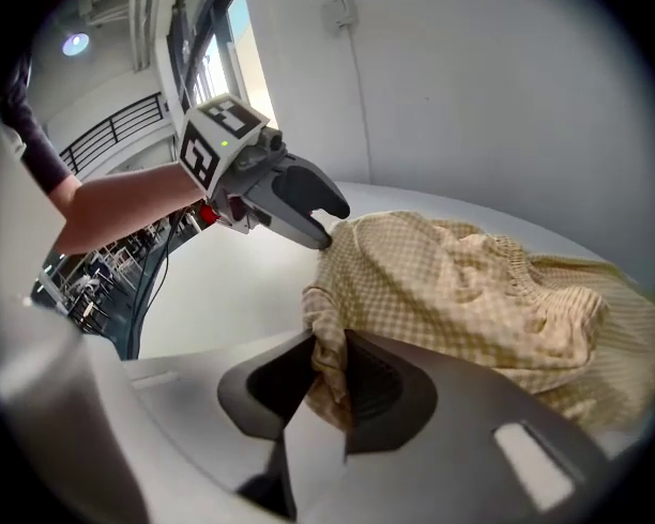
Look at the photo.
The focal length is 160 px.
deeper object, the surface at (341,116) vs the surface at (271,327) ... The surface at (341,116)
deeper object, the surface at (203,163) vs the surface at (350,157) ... The surface at (350,157)
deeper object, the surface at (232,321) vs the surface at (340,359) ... The surface at (232,321)
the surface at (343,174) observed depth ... 50.2cm
